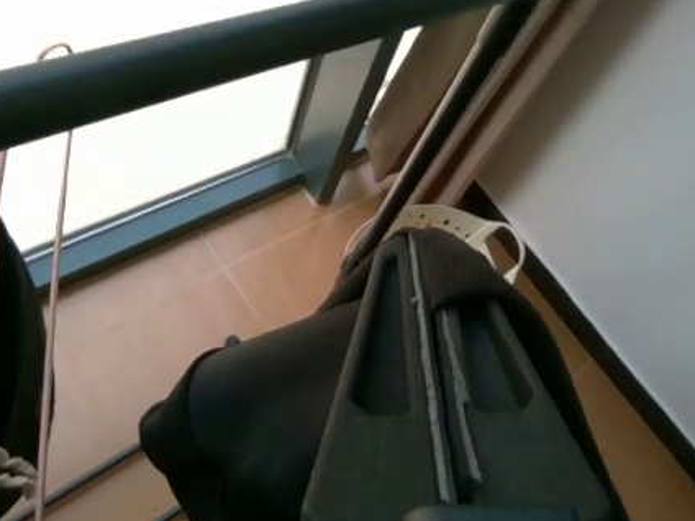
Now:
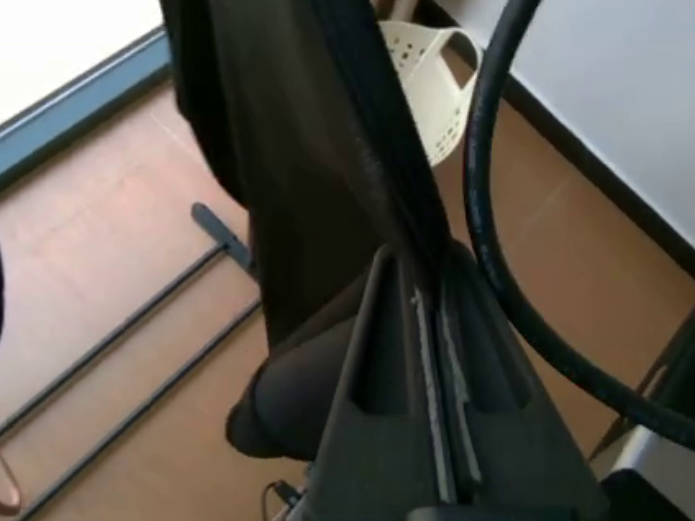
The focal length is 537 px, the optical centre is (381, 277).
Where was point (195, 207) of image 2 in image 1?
[229, 339]
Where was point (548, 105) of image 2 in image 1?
[573, 297]
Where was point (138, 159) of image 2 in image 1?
[187, 283]
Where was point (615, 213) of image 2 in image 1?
[627, 410]
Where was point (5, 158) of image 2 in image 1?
[67, 262]
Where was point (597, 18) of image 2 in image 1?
[628, 234]
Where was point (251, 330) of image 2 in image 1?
hidden
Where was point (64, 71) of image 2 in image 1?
[142, 193]
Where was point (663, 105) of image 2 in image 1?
[683, 320]
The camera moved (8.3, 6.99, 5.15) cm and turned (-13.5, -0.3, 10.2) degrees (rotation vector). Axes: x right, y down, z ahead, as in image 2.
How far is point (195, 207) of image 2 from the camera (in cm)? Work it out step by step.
In image 1: (229, 339)
Lens distortion: small
Without the rotation = (229, 339) rotated by (13.5, 0.3, -10.2) degrees = (235, 238)
Parallax in x = 235 - 195 = 40 px
Pixels from centre = 235 - 381 = -146 px
Depth = (focal length * move right - pixels from centre * move ahead) / parallax = (537 * 8.3 - (-146) * 5.15) / 40 = (4457.1 - (-751.9)) / 40 = 5209 / 40 = 130.2 cm
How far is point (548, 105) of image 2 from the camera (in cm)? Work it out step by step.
In image 1: (573, 297)
Lens distortion: small
Without the rotation = (573, 297) rotated by (13.5, 0.3, -10.2) degrees = (570, 134)
Parallax in y = 134 - 105 = 29 px
Pixels from centre = 134 - 277 = -143 px
Depth = (focal length * move down - pixels from centre * move ahead) / parallax = (537 * 6.99 - (-143) * 5.15) / 29 = (3753.63 - (-736.45)) / 29 = 4490.08 / 29 = 154.8 cm
